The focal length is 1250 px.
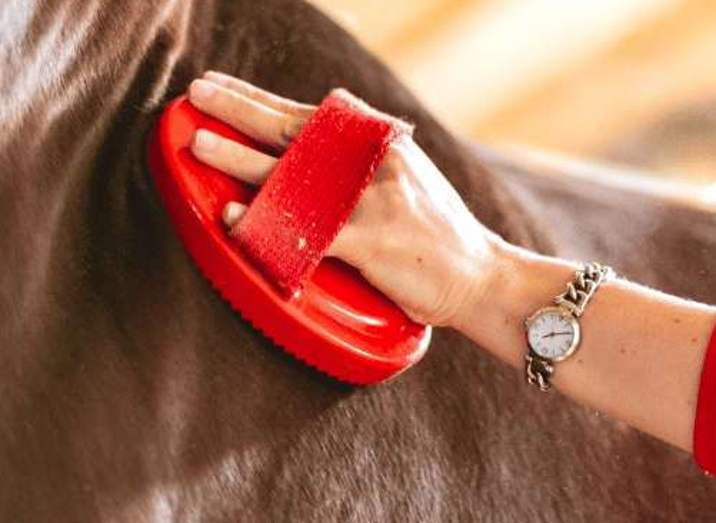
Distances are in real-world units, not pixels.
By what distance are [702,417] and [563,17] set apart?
12.9ft

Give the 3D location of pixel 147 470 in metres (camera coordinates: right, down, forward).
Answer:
(-0.09, 0.09, 0.57)

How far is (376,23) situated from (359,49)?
3444 millimetres

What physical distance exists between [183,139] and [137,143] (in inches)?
1.5

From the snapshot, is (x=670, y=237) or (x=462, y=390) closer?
(x=462, y=390)

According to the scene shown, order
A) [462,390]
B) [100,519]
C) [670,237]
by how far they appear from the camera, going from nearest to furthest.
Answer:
[100,519], [462,390], [670,237]

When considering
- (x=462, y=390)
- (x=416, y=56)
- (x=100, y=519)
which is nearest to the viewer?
(x=100, y=519)

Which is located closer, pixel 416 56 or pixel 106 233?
pixel 106 233

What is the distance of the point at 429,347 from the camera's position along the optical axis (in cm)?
71

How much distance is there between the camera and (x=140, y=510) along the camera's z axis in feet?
1.83

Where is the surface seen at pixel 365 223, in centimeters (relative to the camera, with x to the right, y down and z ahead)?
(0, -2, 60)

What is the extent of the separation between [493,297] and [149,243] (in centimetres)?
17

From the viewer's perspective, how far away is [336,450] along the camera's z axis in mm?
637

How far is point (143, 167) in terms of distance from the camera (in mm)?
622

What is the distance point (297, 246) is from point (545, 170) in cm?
49

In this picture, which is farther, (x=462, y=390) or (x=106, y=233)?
(x=462, y=390)

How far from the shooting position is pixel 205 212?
584mm

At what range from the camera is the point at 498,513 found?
2.29 feet

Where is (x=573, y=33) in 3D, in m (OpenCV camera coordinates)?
(0.79, -0.83, 4.54)

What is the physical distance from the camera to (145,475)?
566mm

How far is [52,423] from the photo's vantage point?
0.55 meters

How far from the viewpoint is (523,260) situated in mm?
649

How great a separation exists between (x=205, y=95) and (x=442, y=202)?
0.13 meters
